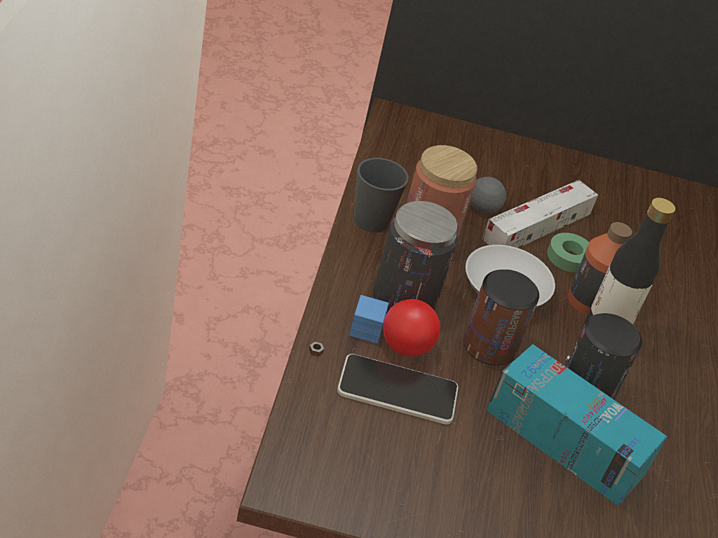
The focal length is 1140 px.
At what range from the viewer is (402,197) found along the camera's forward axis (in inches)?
67.48

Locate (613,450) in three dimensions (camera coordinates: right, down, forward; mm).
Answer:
(293, 210, 1315)

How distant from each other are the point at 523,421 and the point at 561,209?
0.426 meters

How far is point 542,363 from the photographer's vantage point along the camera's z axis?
4.579 ft

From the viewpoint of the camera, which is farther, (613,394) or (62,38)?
(613,394)

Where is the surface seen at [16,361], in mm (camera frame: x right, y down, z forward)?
(-404, 110, 1344)

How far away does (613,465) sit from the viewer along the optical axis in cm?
132.5

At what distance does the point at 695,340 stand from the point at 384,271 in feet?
1.522

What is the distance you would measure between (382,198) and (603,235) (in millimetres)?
307

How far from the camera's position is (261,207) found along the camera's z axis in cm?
302.3

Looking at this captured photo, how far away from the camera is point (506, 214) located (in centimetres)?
166.3

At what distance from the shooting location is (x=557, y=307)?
1593 mm

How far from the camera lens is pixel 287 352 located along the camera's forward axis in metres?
2.649

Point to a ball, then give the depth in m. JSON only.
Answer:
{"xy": [411, 327], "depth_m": 1.419}

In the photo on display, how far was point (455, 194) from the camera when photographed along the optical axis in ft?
5.024

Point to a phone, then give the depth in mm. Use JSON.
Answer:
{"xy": [398, 389], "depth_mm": 1412}

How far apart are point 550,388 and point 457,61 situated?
720mm

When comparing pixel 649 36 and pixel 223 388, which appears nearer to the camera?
pixel 649 36

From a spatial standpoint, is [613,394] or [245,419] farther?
[245,419]
